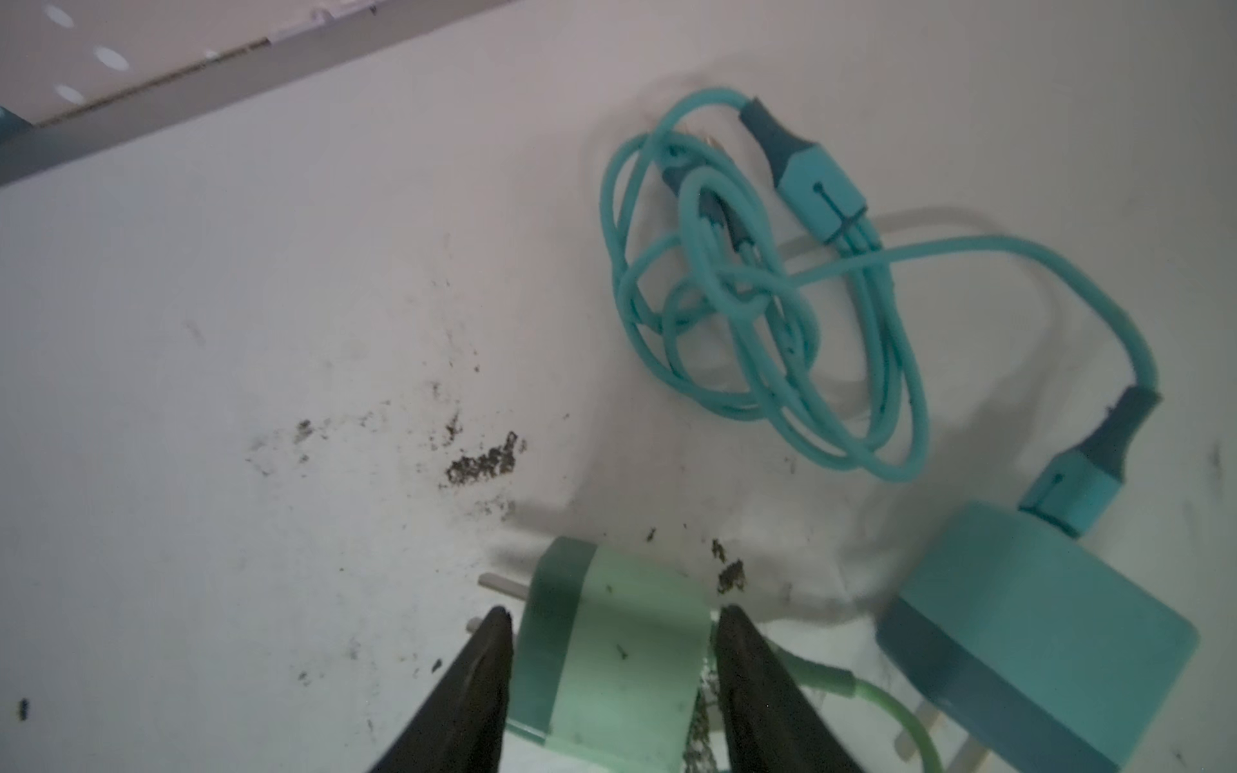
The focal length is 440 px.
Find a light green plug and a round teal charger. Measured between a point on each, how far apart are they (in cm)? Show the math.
Light green plug: pixel (613, 643), depth: about 10.4 cm
Round teal charger: pixel (1031, 643), depth: about 9.3 cm
Offset in the image plane: about 9.0 cm
Depth offset = 10.4 - 9.3 = 1.1 cm
Distance = sqrt(offset in the image plane^2 + depth offset^2) = sqrt(9.0^2 + 1.1^2) = 9.1 cm
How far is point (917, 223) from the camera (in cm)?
12.8
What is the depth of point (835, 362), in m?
0.127
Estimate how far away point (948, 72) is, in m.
0.131
